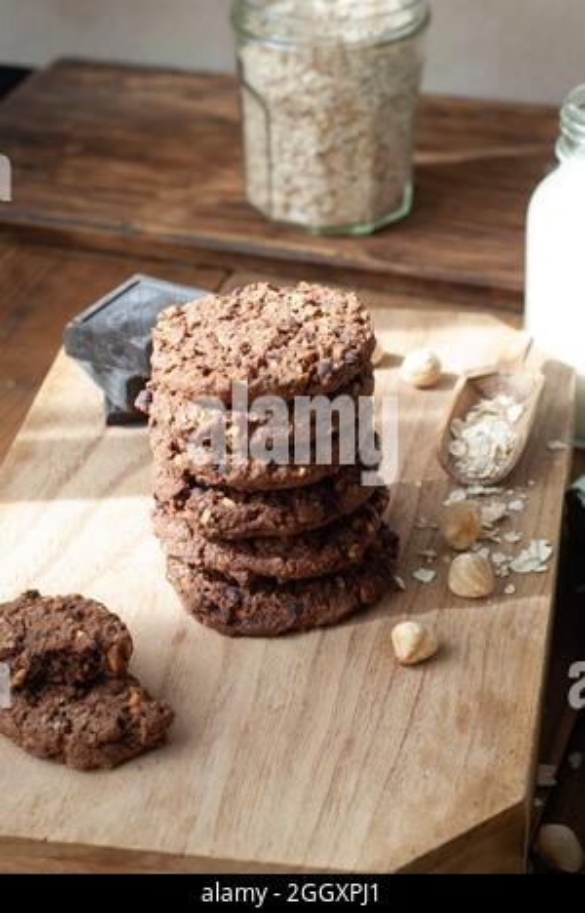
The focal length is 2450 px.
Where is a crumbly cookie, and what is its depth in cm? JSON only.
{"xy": [285, 597], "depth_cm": 74.7}
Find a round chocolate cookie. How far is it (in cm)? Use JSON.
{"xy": [277, 549], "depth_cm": 74.0}
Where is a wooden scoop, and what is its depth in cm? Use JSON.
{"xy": [488, 391], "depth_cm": 84.4}
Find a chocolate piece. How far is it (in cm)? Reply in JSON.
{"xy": [121, 338], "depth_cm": 82.1}
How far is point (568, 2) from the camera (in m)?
1.078
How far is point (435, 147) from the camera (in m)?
1.065
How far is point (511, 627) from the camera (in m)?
0.751
